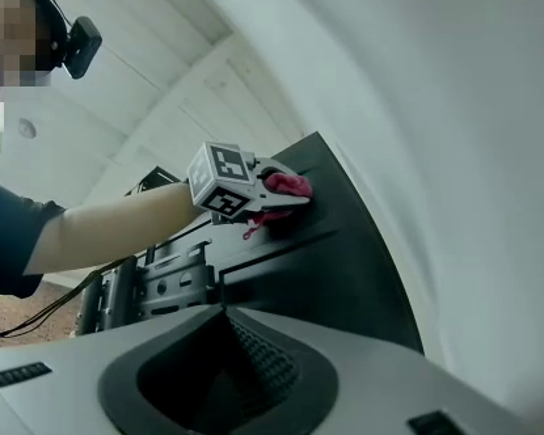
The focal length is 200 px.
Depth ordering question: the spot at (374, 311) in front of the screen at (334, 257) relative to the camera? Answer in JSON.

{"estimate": true}

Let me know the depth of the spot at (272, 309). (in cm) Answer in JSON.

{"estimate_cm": 29.2}

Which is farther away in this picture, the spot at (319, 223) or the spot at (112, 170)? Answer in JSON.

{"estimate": "spot at (112, 170)"}

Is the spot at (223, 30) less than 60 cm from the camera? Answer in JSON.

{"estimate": false}

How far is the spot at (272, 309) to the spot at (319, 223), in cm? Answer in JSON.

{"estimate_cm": 15.3}

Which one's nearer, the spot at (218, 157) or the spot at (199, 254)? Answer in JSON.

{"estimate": "spot at (218, 157)"}

